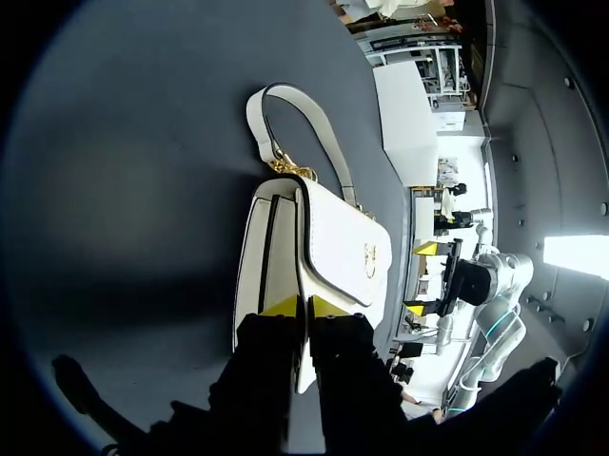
nearer to lens (pixel (156, 183) / pixel (402, 227)): Pixel (156, 183)
the bag at (333, 257) depth value: 12.7 centimeters
line length pixel (279, 281) to the bag at (333, 257): 3.7 centimeters
camera depth of pixel (374, 94): 46.1 centimeters
distance between pixel (374, 94) and pixel (402, 227): 52.8 centimeters
